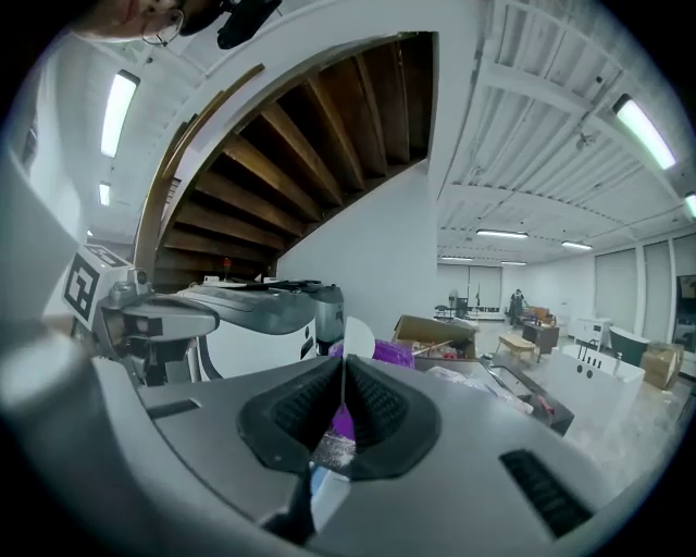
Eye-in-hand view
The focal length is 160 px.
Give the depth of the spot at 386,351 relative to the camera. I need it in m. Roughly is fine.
0.3
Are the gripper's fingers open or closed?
The gripper looks closed, with its fingertips meeting.
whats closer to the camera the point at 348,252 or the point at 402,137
point at 402,137
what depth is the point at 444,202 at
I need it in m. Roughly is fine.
2.4
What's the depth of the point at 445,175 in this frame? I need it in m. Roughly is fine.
1.5
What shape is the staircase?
The staircase is curved.
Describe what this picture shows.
A fisheye view past a grey gripper shows a large white room with wooden stairs, ceiling lights, boxes and furniture, and part of a person's face at the top left.
